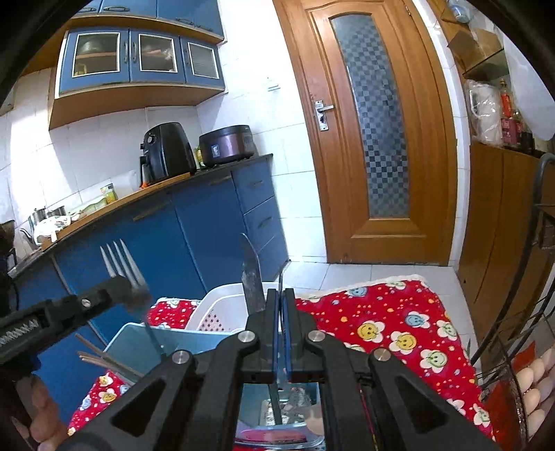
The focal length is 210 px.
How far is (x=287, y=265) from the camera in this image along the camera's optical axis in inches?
61.53

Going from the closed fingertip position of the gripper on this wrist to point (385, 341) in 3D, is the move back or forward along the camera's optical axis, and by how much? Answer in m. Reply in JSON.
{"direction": "forward", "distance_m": 0.112}

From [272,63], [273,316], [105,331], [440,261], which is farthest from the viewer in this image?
[440,261]

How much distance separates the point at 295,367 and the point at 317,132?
1.23 m

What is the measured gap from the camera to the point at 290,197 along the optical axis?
1369mm

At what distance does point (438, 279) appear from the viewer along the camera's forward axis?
39.52 inches

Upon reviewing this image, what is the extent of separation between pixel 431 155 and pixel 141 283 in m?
1.29

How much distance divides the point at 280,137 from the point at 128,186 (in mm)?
933

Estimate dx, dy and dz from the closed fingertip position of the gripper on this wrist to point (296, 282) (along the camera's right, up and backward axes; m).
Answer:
(0.119, -0.233, -1.226)

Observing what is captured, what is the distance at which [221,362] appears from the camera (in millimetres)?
65

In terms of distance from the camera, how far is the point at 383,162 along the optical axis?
101.6cm

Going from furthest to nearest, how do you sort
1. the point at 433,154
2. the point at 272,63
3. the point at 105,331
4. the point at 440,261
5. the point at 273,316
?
the point at 440,261
the point at 272,63
the point at 433,154
the point at 105,331
the point at 273,316

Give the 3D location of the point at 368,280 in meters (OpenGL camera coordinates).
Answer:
(0.553, -0.240, -1.201)

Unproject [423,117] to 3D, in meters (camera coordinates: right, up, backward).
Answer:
(0.773, 0.658, -0.795)

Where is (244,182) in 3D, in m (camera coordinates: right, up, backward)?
(-0.177, 0.308, -1.075)

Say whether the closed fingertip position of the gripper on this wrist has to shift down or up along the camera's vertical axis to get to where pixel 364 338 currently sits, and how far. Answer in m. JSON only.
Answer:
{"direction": "down", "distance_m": 0.099}

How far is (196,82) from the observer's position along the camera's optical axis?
91.3cm

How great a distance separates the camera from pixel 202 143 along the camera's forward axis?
1070 millimetres

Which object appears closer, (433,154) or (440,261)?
(433,154)

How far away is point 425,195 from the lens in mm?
979

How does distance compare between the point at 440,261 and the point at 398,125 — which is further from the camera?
the point at 440,261

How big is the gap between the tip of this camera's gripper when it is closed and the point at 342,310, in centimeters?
21.6

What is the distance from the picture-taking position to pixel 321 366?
6.8 centimetres

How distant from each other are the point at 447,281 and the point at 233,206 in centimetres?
130.1

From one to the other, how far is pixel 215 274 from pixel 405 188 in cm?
109.7

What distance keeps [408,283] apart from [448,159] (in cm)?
101.7

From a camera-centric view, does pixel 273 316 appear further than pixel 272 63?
No
